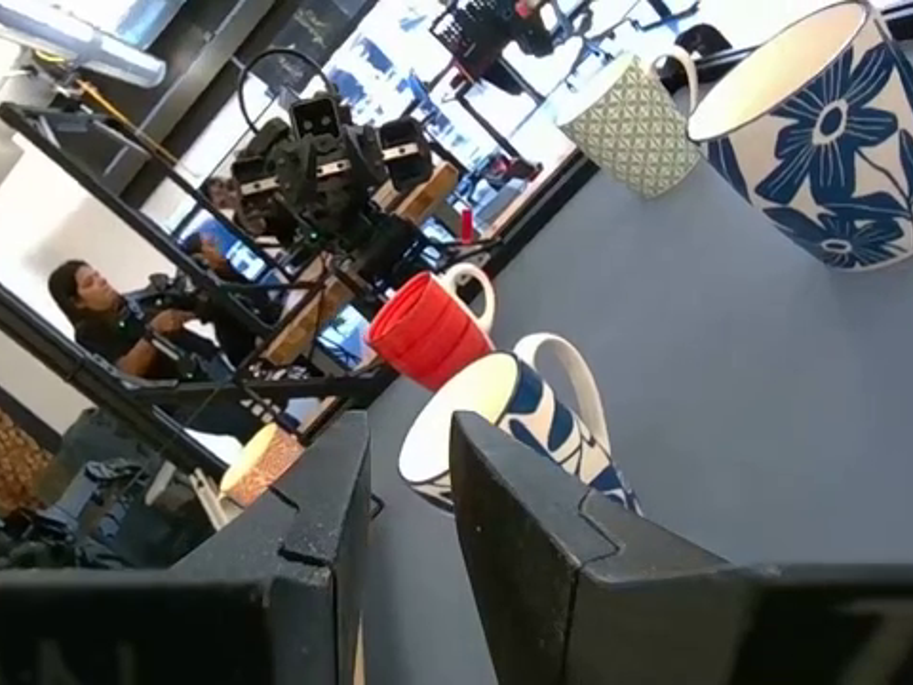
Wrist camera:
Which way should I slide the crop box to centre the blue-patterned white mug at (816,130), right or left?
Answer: Right.
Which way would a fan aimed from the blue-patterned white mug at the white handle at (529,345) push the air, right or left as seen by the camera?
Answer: Left.
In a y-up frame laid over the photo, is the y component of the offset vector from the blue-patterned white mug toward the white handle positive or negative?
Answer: Negative.
